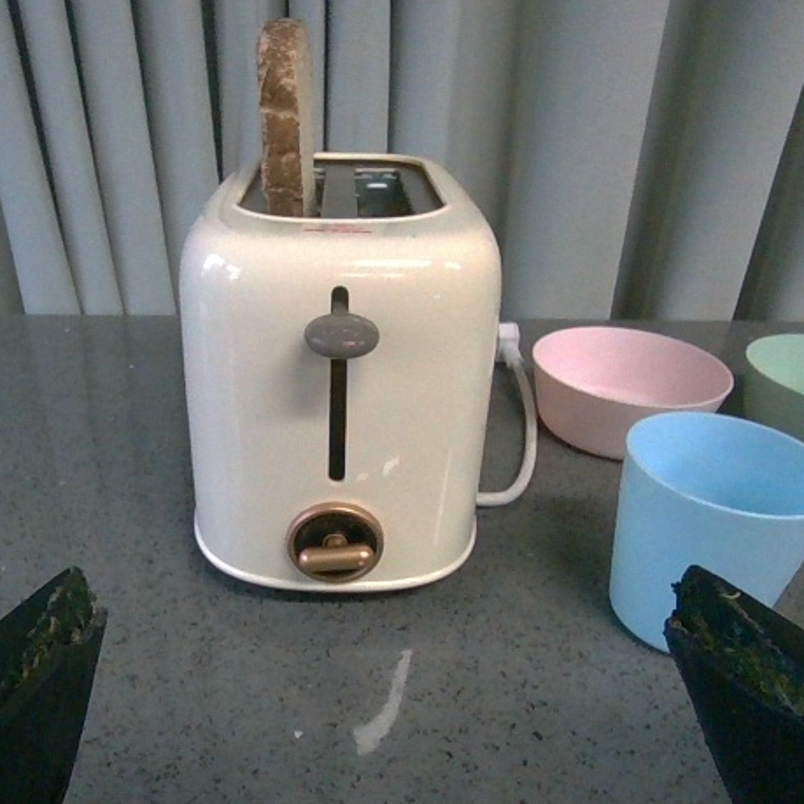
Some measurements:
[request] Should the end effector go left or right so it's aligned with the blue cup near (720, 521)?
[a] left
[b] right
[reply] [b] right
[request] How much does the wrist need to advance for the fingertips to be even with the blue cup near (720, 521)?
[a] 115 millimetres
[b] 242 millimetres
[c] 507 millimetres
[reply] [a] 115 millimetres
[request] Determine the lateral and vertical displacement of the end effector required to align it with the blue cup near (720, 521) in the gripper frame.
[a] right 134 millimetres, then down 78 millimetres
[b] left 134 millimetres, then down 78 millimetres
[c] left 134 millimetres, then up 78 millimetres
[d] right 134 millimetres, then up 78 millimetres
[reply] [a] right 134 millimetres, then down 78 millimetres
